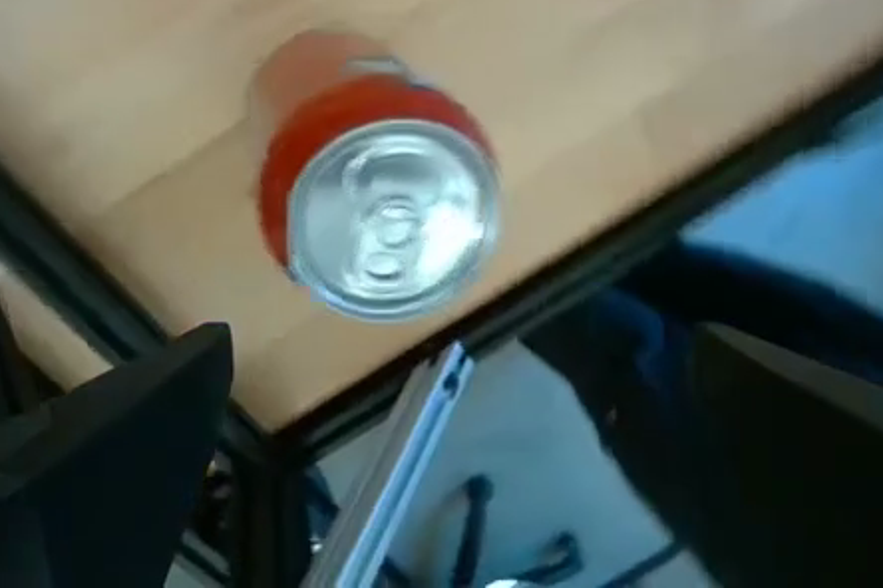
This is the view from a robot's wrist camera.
- the red can at pixel (374, 199) forward separation from the jaw tips along the gripper's pointing direction: 2.1 inches
- the red can at pixel (374, 199) horizontal side vs hand: left
- vertical error from the gripper axis to the red can at pixel (374, 199), wrist view: 0.4 inches up
